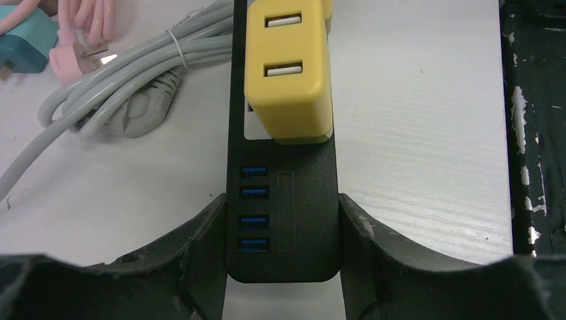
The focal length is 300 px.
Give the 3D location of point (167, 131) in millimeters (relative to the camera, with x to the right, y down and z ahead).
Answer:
(-79, -20, 205)

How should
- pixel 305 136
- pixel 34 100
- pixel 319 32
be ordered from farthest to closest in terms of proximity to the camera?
pixel 34 100 → pixel 305 136 → pixel 319 32

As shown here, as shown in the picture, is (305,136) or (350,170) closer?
(305,136)

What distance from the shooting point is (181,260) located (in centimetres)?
7.4

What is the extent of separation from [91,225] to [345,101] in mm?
181

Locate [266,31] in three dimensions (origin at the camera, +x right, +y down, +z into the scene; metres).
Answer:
(-0.005, -0.041, 0.096)

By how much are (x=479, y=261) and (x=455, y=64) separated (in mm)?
129

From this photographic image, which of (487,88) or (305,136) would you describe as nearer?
(305,136)

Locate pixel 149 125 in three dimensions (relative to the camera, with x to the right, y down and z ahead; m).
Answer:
(-0.088, -0.023, 0.197)

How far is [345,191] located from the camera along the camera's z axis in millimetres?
176

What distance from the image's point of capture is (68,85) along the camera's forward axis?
0.179 m

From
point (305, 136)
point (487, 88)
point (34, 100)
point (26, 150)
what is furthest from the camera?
point (34, 100)

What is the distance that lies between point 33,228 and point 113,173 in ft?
0.192

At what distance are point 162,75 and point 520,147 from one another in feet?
0.750

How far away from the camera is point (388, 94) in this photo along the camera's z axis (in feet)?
0.645

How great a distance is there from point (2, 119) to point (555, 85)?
38.7 centimetres

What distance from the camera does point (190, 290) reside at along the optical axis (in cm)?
8.0

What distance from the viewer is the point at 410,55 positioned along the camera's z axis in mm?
207

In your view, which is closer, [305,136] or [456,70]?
[305,136]

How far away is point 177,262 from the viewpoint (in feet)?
0.235

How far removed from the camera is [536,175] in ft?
0.544

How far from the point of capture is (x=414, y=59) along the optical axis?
20.5cm

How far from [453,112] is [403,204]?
0.234ft
